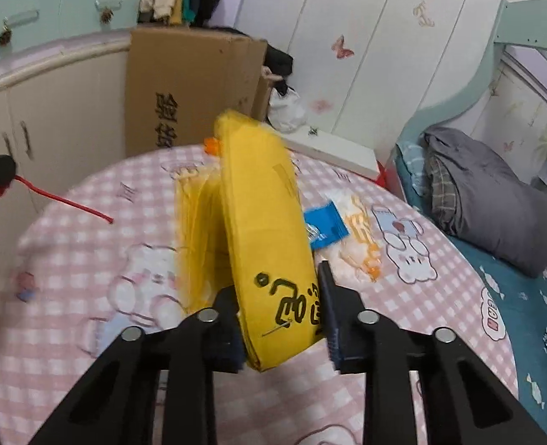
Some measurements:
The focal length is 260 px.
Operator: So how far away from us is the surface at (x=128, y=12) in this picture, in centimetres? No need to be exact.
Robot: 62 centimetres
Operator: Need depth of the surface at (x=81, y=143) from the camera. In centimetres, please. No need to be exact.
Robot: 70 centimetres
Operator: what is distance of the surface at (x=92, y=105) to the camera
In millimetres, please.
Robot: 665 millimetres
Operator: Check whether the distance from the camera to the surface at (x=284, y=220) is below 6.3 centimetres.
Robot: no
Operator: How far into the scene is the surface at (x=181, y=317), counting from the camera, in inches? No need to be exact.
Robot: 7 inches
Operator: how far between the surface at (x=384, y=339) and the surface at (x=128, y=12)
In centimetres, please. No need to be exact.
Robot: 117 centimetres
